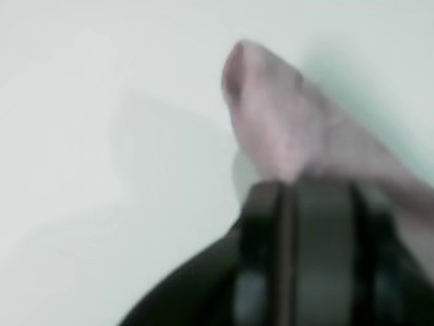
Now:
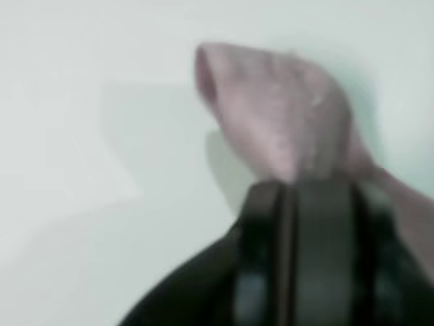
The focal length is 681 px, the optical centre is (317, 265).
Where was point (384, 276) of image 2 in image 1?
on the gripper
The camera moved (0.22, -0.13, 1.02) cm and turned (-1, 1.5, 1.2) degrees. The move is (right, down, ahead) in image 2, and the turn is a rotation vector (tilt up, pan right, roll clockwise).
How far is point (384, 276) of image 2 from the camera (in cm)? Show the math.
Same point in image 1: it moves with the camera, so can't triangulate
Depth: about 9.5 cm
